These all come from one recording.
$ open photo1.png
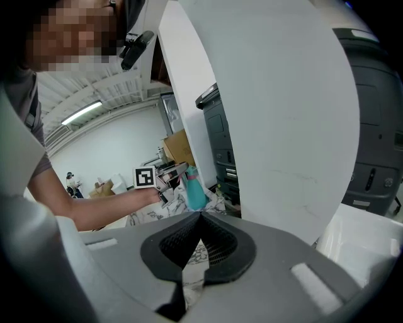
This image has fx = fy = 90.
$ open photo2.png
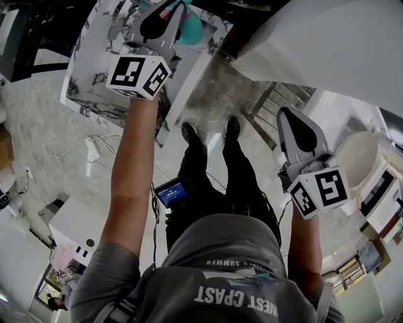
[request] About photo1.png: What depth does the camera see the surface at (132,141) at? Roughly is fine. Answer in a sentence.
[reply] The distance from the camera to the surface at (132,141) is 2.8 meters.
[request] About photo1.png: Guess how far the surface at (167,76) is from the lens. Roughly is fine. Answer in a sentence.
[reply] The surface at (167,76) has a depth from the camera of 1.8 meters.
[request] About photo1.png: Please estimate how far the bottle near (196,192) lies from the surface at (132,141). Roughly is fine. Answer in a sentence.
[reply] The bottle near (196,192) and the surface at (132,141) are 3.5 meters apart.
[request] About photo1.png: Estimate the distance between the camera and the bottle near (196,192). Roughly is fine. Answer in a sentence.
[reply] The distance from the camera to the bottle near (196,192) is 0.4 meters.
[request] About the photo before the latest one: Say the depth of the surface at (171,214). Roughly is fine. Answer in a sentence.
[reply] The picture puts the surface at (171,214) at a depth of 0.6 meters.
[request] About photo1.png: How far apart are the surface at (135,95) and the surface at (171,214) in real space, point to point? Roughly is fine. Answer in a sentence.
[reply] A straight line from the surface at (135,95) to the surface at (171,214) would be 3.5 meters long.
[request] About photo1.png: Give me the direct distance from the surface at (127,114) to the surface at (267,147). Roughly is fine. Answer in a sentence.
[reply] The distance of the surface at (127,114) from the surface at (267,147) is about 3.8 meters.
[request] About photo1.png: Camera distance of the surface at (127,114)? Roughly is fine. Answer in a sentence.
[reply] The surface at (127,114) sits 2.5 meters from the camera.
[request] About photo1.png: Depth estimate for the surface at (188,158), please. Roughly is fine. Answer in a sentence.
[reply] The surface at (188,158) is at a depth of 1.1 meters.
